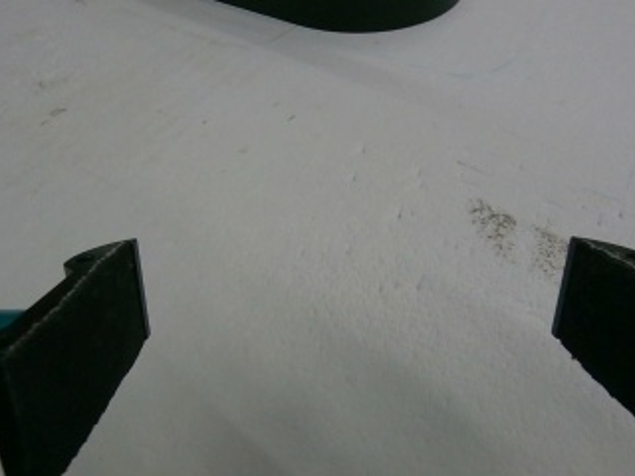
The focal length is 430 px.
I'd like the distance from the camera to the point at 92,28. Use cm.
28.3
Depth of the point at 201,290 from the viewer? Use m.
0.155
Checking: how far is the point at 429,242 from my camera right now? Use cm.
16.6
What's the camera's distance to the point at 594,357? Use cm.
8.6
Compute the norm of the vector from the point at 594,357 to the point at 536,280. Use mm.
74
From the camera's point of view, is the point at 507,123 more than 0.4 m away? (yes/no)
no
